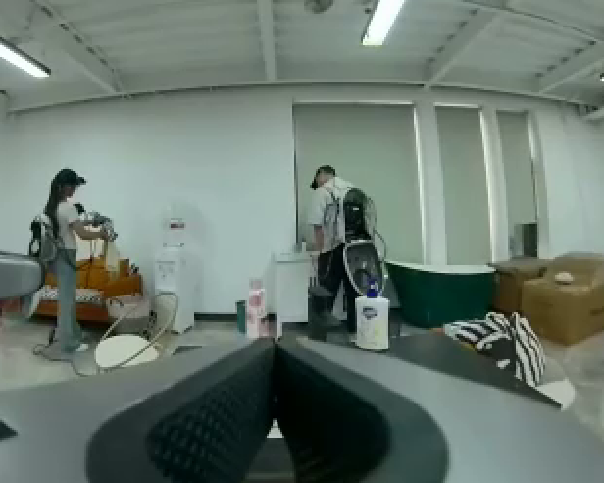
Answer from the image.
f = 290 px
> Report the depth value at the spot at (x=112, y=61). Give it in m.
2.48
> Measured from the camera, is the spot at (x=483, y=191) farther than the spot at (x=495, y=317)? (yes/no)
Yes
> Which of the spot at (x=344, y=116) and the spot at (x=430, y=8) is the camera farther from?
spot at (x=344, y=116)
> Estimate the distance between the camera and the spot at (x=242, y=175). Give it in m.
3.20
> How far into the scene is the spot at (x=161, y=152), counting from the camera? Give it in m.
3.10
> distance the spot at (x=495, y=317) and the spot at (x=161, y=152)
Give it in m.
3.50
